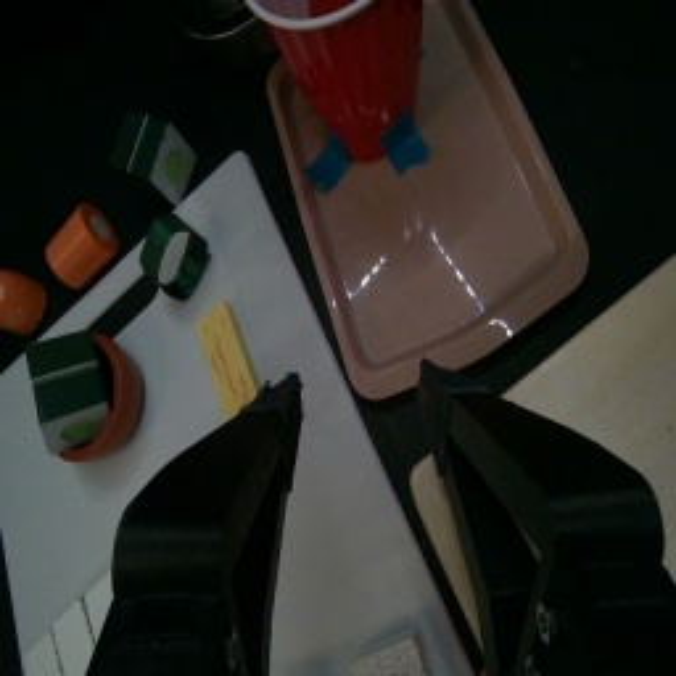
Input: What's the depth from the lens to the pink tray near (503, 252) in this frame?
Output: 9.8 in
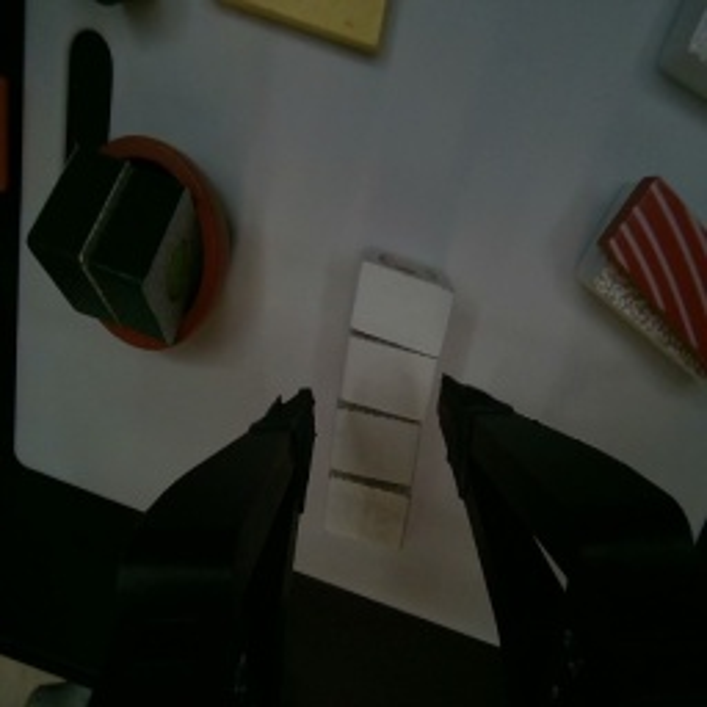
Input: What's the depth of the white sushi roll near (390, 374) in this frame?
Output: 7.1 in
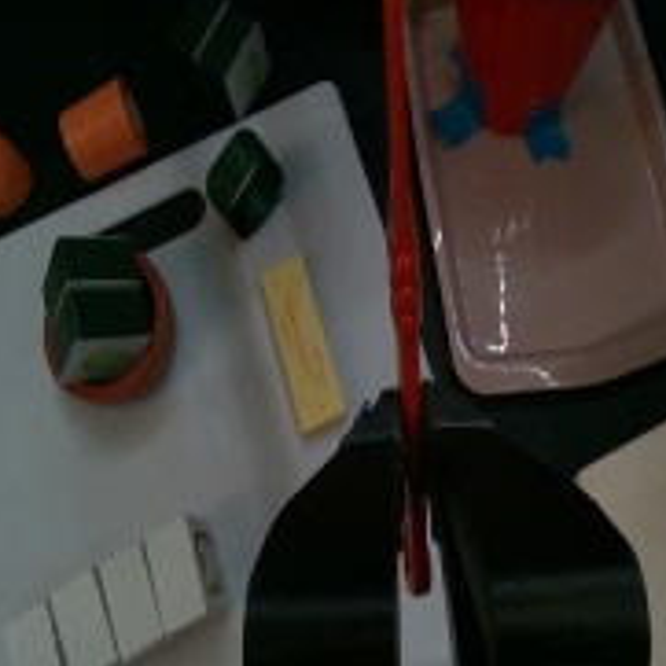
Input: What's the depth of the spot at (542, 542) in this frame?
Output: 3.0 in
